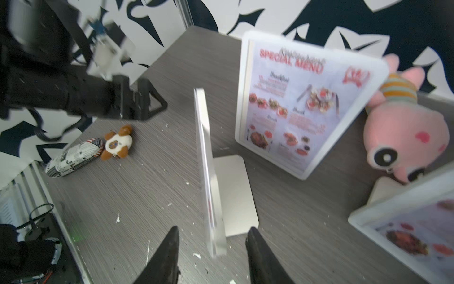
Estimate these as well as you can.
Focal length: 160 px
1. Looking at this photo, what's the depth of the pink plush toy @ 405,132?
10 inches
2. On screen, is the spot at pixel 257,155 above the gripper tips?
Yes
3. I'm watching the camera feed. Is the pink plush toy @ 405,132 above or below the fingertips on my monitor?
Above
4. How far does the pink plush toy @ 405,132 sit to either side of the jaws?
Right 11 inches
